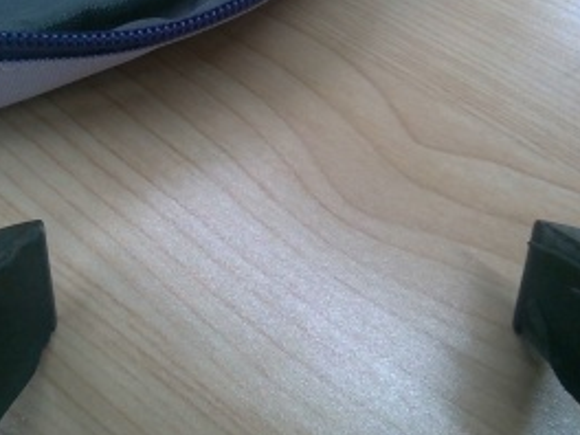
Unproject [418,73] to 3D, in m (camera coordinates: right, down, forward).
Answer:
(0.033, -0.038, 0.129)

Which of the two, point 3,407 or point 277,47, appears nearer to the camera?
point 3,407

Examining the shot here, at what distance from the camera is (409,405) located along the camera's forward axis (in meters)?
0.093

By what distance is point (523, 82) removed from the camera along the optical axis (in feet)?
0.430

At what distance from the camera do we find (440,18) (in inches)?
5.48

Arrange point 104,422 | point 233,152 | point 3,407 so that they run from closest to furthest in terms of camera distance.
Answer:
point 3,407 → point 104,422 → point 233,152

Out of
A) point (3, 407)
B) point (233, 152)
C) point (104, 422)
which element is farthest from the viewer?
point (233, 152)

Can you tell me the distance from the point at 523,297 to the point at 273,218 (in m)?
0.051

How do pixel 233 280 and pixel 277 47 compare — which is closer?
pixel 233 280

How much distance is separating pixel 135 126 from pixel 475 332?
0.292 feet

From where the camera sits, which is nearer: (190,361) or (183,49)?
(190,361)

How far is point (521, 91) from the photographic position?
0.129 m

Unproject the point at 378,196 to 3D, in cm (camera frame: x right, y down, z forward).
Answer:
(2.0, -0.5, 11.2)

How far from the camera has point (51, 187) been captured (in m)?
0.105

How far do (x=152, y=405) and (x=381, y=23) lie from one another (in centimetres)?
11.4

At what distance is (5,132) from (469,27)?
0.127 meters

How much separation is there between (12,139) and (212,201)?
5.2 cm

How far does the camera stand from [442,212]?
0.366 feet

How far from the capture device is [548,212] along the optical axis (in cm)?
11.4

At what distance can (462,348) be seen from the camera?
0.099 m

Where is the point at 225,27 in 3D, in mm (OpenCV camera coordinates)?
(-18, -53, 131)

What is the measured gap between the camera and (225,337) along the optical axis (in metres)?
0.095

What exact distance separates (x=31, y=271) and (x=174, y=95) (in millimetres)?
65
